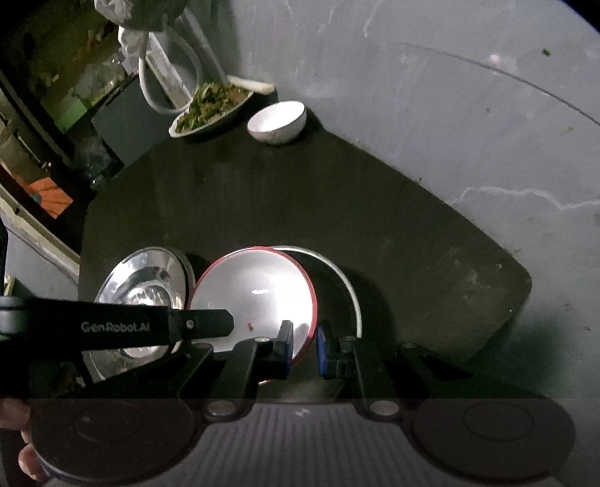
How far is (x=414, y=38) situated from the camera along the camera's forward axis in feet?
0.44

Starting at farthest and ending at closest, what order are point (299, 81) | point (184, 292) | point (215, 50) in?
point (215, 50) > point (299, 81) > point (184, 292)

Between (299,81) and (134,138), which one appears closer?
(299,81)

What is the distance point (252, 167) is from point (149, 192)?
8.44 inches

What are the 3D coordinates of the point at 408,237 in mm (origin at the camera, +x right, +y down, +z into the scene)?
(89, -21, 227)

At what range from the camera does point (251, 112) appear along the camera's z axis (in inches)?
17.92

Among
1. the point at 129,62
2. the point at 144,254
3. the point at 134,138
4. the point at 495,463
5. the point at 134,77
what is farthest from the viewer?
the point at 129,62

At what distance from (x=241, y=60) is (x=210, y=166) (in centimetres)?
24.1

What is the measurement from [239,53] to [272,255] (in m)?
0.46

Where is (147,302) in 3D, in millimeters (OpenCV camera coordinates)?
(-171, 45, 267)

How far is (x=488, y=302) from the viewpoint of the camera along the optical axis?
0.574ft

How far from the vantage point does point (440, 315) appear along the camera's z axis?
0.18m

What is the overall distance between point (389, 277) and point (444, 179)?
0.10 meters

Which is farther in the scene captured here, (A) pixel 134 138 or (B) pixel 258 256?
(A) pixel 134 138

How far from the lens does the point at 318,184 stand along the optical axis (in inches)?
11.57

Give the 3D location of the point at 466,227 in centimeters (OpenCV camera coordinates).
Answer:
(14.2, -3.0, 21.2)

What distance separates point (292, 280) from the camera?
16.8 cm

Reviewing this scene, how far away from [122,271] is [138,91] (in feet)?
3.24

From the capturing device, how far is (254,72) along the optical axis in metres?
0.42

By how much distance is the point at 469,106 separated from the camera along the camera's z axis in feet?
0.47

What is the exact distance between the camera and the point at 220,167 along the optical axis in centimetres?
37.8

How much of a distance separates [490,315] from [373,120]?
0.705ft

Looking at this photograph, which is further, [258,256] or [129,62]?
[129,62]
